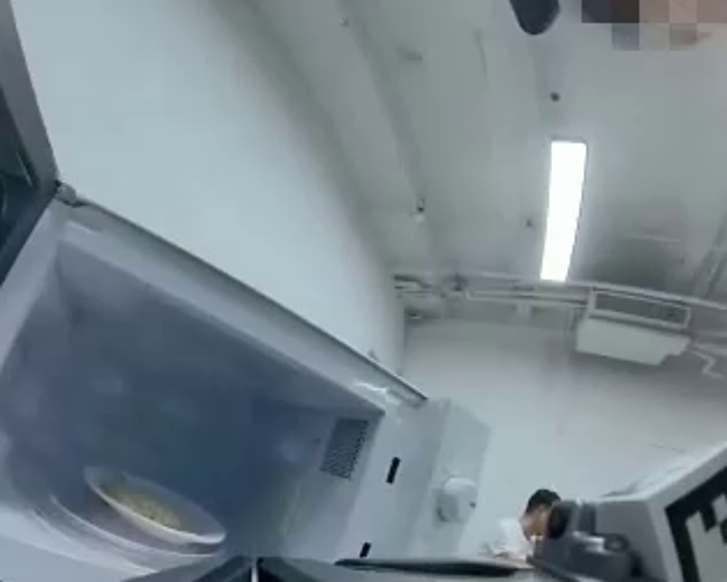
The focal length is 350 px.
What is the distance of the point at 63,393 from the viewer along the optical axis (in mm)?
303

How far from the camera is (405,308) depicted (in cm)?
410.3

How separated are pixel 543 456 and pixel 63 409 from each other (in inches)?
146.25

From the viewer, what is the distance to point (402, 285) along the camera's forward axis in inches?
149.32

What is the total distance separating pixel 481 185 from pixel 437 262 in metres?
0.85

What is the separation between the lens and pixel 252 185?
1.80m

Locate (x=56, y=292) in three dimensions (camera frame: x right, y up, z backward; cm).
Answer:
(-22.8, 1.4, -20.3)

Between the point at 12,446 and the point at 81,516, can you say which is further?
the point at 12,446

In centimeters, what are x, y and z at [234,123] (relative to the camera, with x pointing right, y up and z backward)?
(-58.4, 86.7, -168.1)

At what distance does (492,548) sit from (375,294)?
2.20 meters

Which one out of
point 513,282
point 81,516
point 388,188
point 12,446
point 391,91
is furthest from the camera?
point 513,282

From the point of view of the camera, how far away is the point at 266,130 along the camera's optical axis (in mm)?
1908

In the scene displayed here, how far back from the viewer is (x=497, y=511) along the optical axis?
2822 mm

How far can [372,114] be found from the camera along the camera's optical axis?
2411 millimetres

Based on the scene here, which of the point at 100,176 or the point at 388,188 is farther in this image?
the point at 388,188

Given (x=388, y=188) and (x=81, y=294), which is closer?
(x=81, y=294)

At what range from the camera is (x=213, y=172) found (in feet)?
5.09

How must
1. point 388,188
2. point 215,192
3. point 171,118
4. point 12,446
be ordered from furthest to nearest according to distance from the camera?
point 388,188 > point 215,192 > point 171,118 > point 12,446

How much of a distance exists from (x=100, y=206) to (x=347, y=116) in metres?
2.53

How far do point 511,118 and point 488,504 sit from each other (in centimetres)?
301.3

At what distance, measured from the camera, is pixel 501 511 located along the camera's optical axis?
9.246ft

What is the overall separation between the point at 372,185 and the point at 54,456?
283.9cm

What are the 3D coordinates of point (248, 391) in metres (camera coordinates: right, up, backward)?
(-0.156, -0.137, -0.453)
